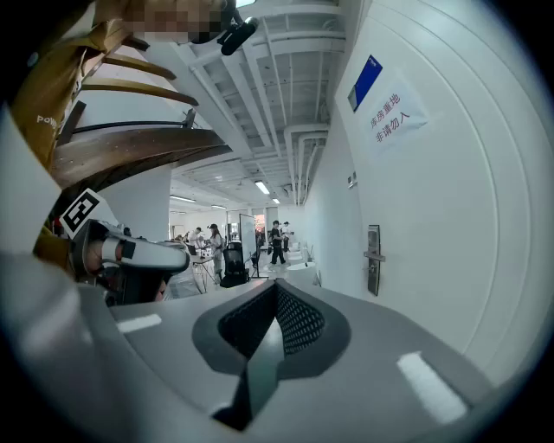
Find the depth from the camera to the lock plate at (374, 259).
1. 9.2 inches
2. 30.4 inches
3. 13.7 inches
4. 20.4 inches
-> 4
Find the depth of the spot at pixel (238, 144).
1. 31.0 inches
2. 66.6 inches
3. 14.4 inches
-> 2
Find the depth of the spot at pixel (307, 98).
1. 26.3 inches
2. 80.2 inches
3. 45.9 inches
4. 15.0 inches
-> 3
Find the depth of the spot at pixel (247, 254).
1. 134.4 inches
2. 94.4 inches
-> 2
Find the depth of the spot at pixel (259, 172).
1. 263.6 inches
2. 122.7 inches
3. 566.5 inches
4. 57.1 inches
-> 2
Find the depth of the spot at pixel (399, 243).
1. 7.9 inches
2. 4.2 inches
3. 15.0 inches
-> 3
